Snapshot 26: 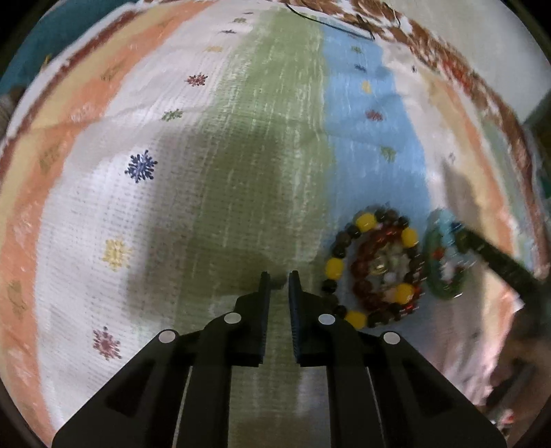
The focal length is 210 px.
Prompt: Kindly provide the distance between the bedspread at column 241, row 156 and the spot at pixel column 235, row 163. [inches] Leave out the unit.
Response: 0.3

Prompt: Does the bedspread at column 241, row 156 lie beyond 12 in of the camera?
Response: No

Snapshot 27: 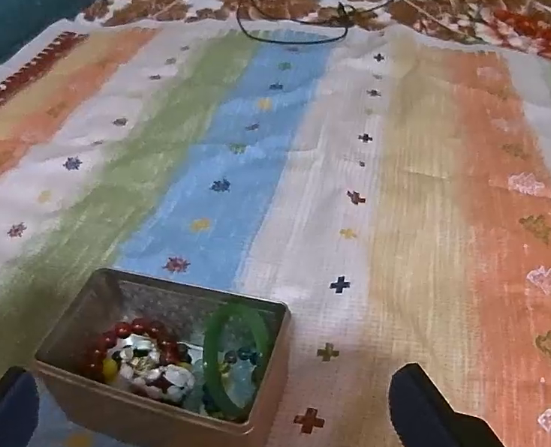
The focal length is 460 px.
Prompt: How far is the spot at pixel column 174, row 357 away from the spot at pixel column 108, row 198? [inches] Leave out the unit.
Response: 8.7

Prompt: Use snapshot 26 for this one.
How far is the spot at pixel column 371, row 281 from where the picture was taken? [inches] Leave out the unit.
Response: 5.4

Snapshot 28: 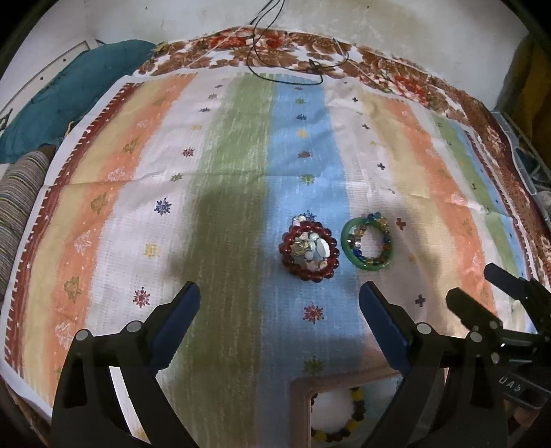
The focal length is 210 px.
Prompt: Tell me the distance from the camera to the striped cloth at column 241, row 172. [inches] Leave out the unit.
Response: 11.4

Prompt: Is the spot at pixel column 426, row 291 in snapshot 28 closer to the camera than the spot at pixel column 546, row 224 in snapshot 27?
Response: Yes

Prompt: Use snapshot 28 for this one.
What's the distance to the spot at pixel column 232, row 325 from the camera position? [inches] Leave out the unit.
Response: 7.6

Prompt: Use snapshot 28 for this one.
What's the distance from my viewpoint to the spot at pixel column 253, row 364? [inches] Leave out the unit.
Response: 6.9

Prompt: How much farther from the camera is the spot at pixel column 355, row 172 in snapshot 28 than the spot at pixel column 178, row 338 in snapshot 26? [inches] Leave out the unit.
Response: 9.7

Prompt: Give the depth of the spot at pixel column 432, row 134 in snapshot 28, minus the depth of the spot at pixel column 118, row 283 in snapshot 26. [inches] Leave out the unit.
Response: 13.4

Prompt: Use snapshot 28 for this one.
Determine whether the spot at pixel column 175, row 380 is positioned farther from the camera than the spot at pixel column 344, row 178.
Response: No

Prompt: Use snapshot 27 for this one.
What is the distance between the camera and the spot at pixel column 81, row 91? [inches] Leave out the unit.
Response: 26.6

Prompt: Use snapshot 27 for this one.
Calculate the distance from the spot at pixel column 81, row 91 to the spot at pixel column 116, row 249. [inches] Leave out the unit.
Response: 15.4

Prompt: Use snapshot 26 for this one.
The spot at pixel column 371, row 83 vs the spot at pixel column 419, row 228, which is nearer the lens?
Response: spot at pixel column 419, row 228

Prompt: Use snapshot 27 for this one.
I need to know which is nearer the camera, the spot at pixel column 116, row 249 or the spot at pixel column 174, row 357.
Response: spot at pixel column 174, row 357

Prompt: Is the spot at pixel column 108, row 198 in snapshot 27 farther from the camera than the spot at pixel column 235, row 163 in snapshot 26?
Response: Yes

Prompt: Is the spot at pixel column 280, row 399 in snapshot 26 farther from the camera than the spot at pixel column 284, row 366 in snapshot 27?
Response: No

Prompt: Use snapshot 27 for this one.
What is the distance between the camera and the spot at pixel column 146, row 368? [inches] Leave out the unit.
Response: 12.1

